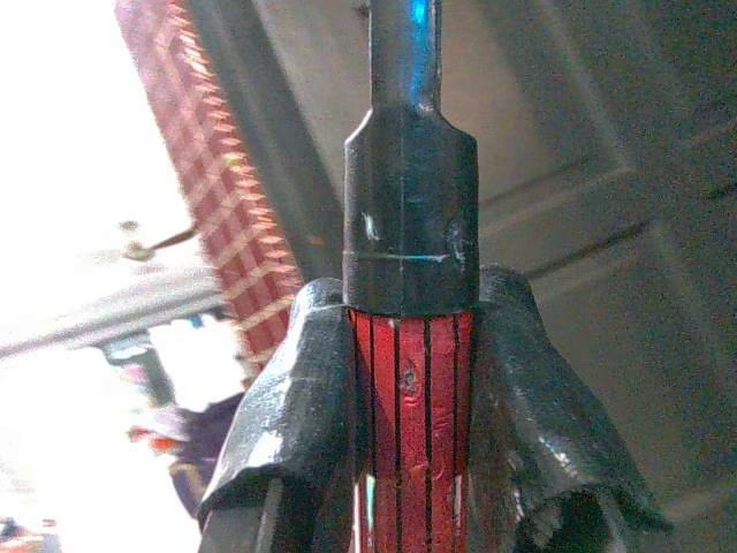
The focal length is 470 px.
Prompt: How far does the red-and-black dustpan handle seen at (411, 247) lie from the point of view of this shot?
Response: 0.07 m or so.

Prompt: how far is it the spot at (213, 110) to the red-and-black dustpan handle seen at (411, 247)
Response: About 0.75 m.

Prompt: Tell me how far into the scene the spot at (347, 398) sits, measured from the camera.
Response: Its depth is about 0.07 m.

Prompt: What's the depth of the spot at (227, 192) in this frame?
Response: 0.74 m from the camera.

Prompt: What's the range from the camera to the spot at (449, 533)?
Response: Looks like 0.08 m.

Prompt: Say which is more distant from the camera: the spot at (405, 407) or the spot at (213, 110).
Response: The spot at (213, 110), it's more distant.

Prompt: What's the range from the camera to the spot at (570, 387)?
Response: I'd estimate 0.06 m.

